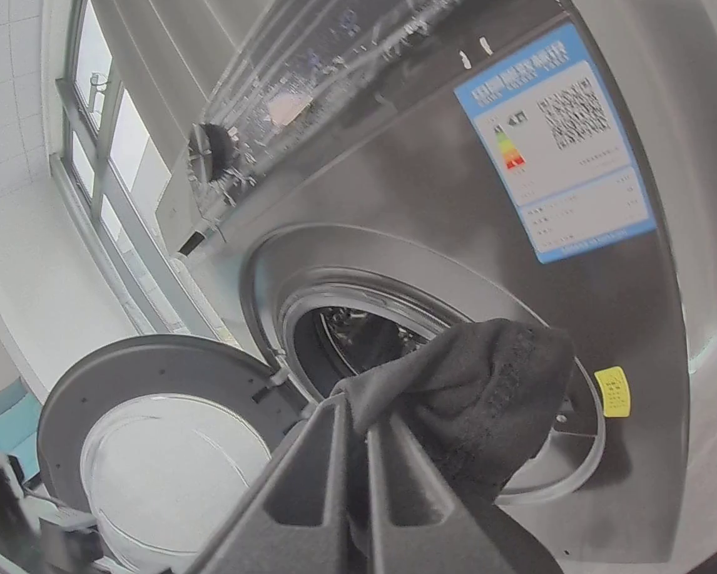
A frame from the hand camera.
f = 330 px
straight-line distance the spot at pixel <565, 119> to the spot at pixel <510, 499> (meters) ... 0.445
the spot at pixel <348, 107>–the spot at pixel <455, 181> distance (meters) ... 0.078
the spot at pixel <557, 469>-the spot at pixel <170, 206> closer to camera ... spot at pixel <557, 469>
